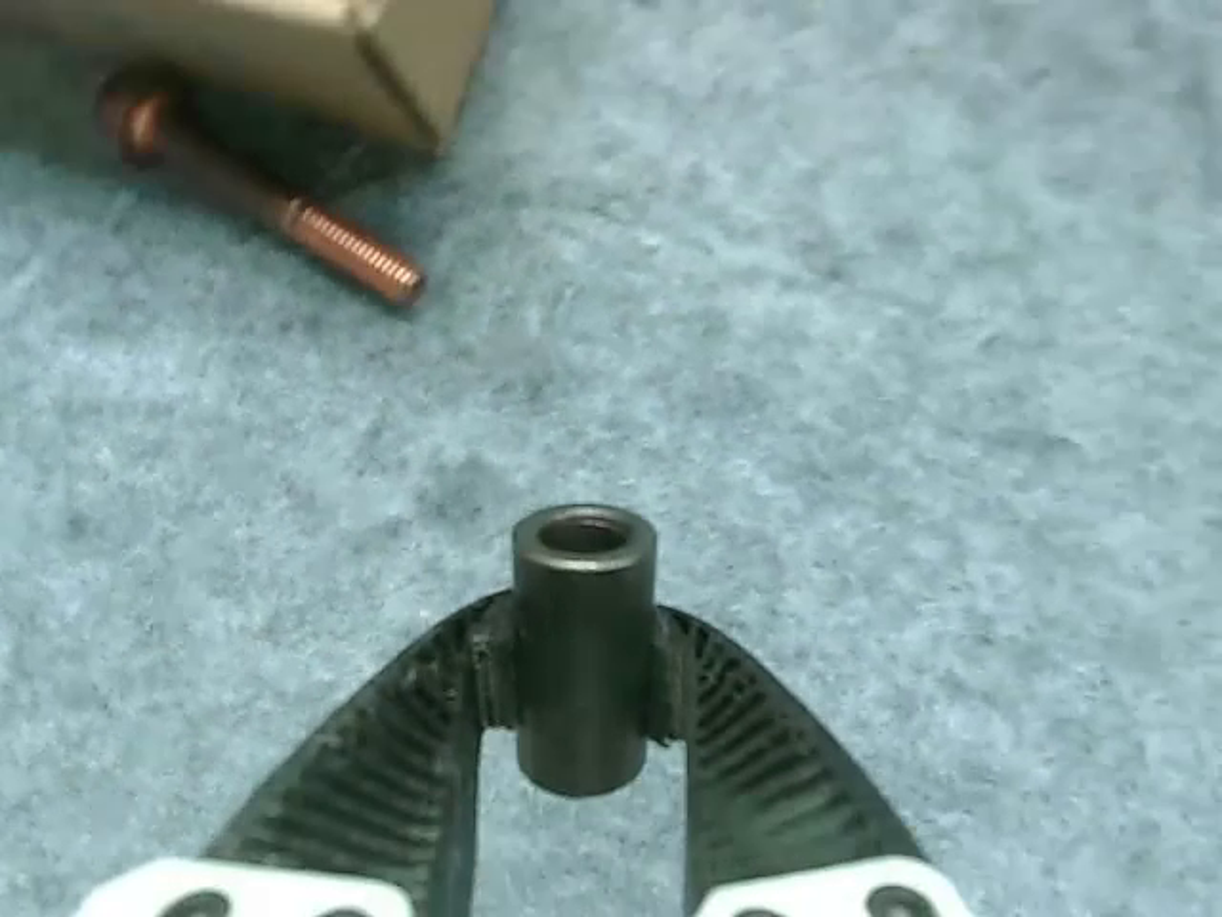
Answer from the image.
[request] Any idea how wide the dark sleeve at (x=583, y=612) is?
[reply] Around 1.9 centimetres across.
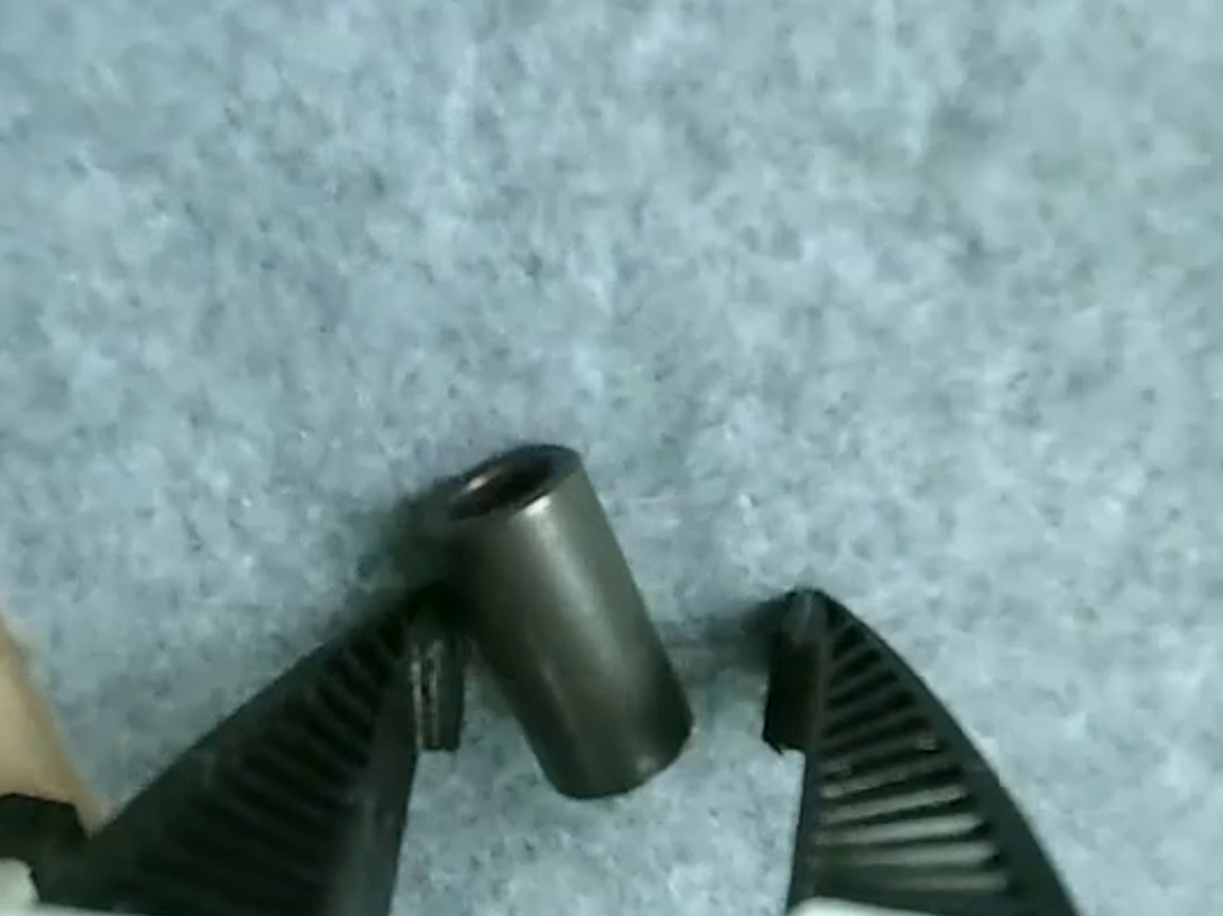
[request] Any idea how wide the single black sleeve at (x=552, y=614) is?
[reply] Around 1.7 centimetres across.
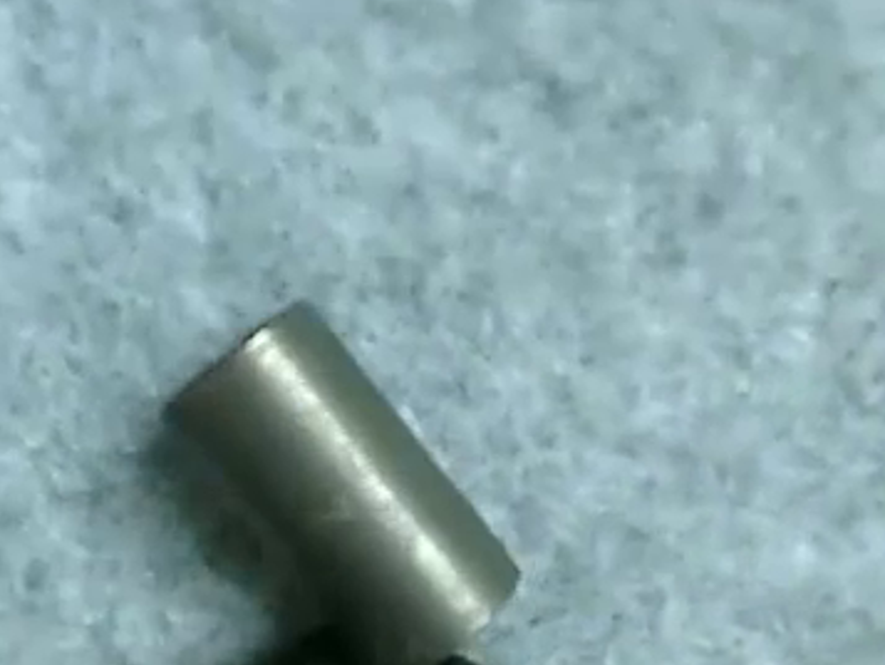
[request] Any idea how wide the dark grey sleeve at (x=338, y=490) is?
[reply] Around 1.5 centimetres across.
